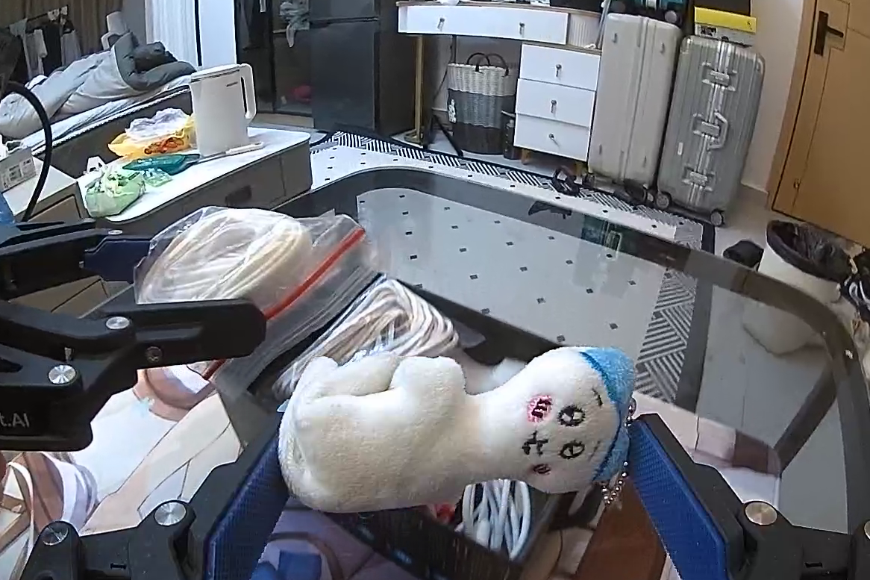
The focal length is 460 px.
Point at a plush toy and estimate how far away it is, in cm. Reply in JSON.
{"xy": [383, 431], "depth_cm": 9.5}
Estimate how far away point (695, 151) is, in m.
1.558
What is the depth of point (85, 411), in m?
0.076
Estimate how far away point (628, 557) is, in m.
0.203
